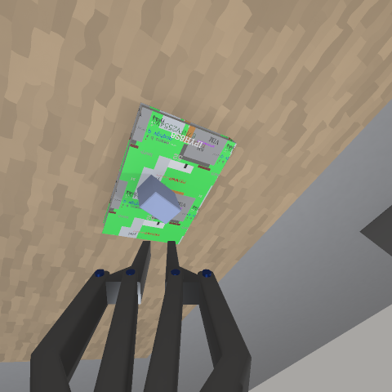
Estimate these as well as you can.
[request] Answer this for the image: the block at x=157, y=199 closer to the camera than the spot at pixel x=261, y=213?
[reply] Yep
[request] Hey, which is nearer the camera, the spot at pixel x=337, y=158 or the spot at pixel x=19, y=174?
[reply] The spot at pixel x=19, y=174
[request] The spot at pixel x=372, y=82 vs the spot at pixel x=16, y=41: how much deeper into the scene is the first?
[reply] About 167 millimeters
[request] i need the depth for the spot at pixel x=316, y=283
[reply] About 2418 millimeters
